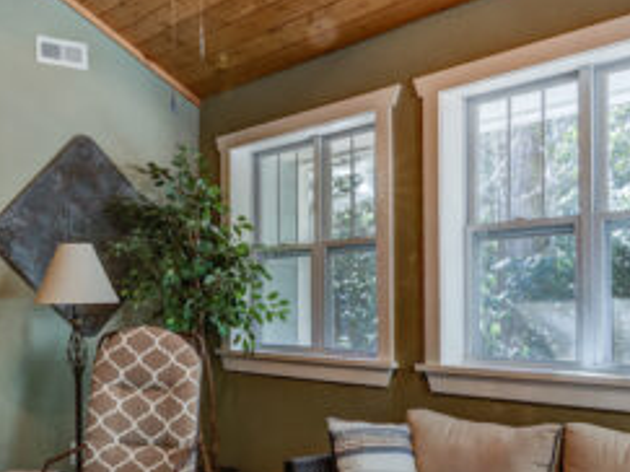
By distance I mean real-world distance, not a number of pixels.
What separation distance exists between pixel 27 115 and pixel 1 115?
0.49ft

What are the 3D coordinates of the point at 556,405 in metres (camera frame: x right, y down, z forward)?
(0.92, 0.66, 3.42)

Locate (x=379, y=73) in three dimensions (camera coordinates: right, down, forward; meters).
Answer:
(0.30, -0.78, 4.22)

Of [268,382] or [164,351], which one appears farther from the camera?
[268,382]

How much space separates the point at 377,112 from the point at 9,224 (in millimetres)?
2071

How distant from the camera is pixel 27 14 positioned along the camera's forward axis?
15.4ft

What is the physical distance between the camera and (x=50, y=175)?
4.73 m

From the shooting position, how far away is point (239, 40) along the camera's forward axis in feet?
15.3

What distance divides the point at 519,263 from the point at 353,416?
3.72 ft

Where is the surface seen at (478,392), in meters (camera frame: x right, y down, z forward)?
(0.68, 0.66, 3.67)

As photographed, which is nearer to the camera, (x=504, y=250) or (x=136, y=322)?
(x=504, y=250)

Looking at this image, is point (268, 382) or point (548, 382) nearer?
point (548, 382)

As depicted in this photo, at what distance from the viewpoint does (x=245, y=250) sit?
466cm

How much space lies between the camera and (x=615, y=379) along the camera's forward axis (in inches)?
126

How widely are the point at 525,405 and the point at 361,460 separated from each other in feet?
2.33

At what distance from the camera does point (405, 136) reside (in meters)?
4.07

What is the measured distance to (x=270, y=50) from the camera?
4.66m

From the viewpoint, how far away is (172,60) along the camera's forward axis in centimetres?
508

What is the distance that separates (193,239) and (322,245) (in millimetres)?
714

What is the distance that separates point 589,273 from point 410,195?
913 mm

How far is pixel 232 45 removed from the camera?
15.5ft
